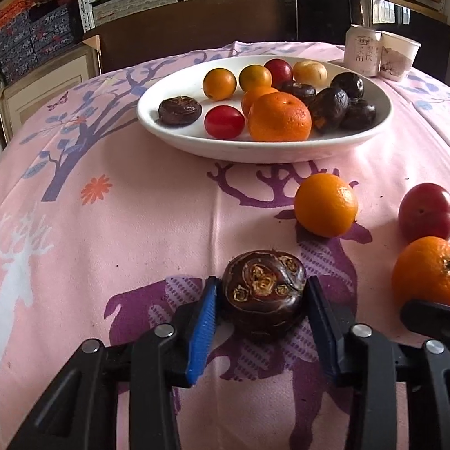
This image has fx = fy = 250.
Prompt: Is the tangerine seen at (277, 116) down or up from the dark brown knobbly fruit seen at (261, 281), going by the image?
[A] down
[B] up
Response: B

Prompt: Considering only width, is the dark brown knobbly fruit seen at (261, 281) narrow enough to pass between fingers opened to 60 millimetres?
[A] Yes
[B] No
Response: A

Prompt: In the camera view, which way is the orange seen at (325, 202) from the white plate seen at (191, 138): left or right?
[A] right
[B] left
Response: A

Prompt: Imagine someone sliding the tangerine seen at (277, 116) over to the white plate seen at (191, 138). Right or left, in the image?
[A] left
[B] right
Response: A

Prompt: Is the orange seen at (325, 202) narrower than a width of 80 millimetres?
[A] Yes
[B] No
Response: A

Prompt: When the tangerine seen at (277, 116) is moved over to the dark brown knobbly fruit seen at (261, 281), does it end up farther from the camera or closer to it?
[A] farther
[B] closer
Response: B

Prompt: The dark brown knobbly fruit seen at (261, 281) is where the white plate seen at (191, 138) has to end up. Which way does it move, left or right?
[A] right
[B] left
Response: A

Prompt: With respect to the camera, is the white plate seen at (191, 138) moved farther or closer when it's brought to the dark brown knobbly fruit seen at (261, 281)?
[A] closer
[B] farther
Response: A

